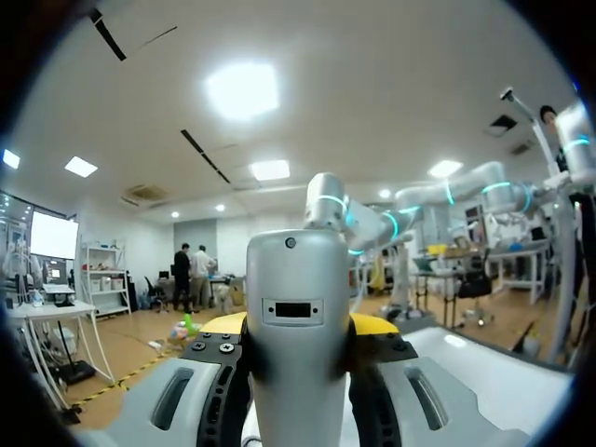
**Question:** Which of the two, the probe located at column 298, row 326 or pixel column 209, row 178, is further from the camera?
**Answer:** Pixel column 209, row 178

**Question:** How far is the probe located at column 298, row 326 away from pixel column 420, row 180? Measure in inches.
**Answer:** 195.2 in

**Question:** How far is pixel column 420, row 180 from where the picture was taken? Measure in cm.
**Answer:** 397.8 cm

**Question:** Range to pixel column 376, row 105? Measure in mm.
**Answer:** 1812 mm

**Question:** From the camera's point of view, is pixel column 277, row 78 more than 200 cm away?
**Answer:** No

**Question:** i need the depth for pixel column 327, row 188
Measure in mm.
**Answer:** 452 mm

